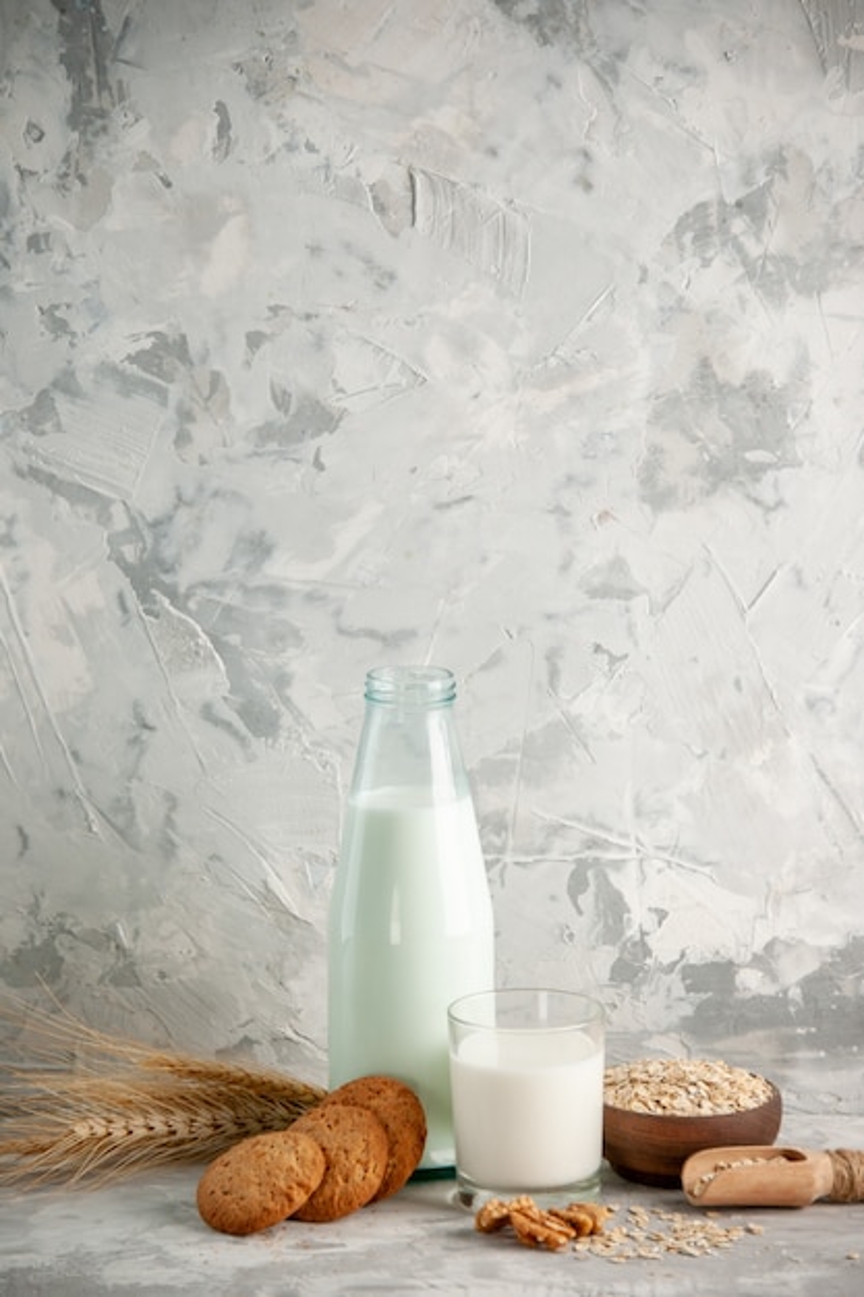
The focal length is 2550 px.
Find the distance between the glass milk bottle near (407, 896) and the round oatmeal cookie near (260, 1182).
~6 inches
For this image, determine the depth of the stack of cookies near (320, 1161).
~44 inches
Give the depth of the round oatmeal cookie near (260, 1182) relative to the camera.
~44 inches
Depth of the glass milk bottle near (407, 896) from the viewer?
~46 inches
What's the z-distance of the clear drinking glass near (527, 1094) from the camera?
~45 inches
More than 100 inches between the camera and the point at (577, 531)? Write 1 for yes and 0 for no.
0
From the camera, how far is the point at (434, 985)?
~47 inches
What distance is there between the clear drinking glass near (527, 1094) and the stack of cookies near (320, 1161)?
~4 inches
